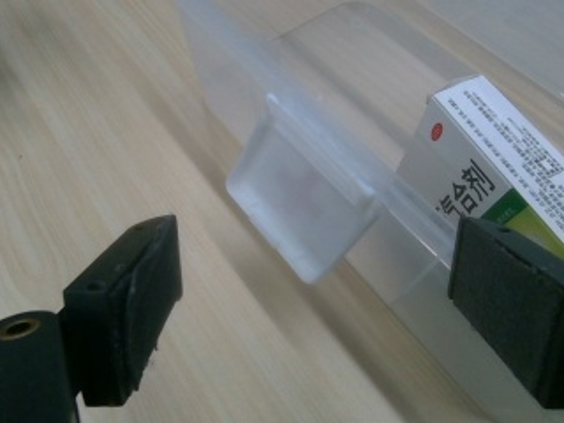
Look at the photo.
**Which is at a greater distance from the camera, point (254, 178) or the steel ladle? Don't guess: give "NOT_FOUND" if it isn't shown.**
NOT_FOUND

**So how far away from us is point (131, 291) in this picture, in cm? No need to be exact.**
approx. 7 centimeters

**Can you tell how far the medicine box is from the camera, in cm? No need to be exact. Don't guess: give "NOT_FOUND" if it isn't shown.**
approx. 14 centimeters

**Tell which is farther away: point (131, 51) or point (508, 152).**
point (131, 51)

